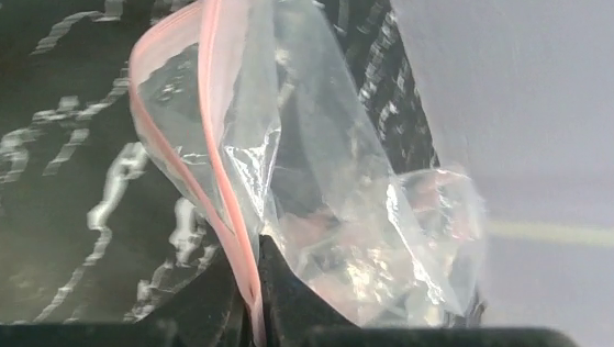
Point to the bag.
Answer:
[319, 194]

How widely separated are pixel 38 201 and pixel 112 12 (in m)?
0.094

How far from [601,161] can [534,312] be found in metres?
0.479

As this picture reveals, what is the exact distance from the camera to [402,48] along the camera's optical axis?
55.2 cm

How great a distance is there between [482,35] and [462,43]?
21 millimetres

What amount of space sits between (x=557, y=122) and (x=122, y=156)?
0.526m

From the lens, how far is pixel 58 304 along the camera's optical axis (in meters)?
0.192

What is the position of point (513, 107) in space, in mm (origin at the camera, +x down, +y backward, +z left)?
(-78, -585, -241)

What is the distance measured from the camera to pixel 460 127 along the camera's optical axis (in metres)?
0.638

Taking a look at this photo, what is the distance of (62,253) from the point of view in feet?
0.634

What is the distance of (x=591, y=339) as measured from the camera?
977mm

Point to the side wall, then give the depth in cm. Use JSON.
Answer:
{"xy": [571, 84], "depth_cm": 53.7}

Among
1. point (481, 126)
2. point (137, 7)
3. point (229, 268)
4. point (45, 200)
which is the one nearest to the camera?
point (229, 268)

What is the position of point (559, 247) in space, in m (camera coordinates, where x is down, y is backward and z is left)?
(0.118, -0.784, -0.396)

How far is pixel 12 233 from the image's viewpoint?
0.175 meters

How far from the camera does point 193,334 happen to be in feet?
0.234

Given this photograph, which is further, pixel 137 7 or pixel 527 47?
pixel 527 47

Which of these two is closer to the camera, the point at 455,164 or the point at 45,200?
the point at 45,200

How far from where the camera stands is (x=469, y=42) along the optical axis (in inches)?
20.92
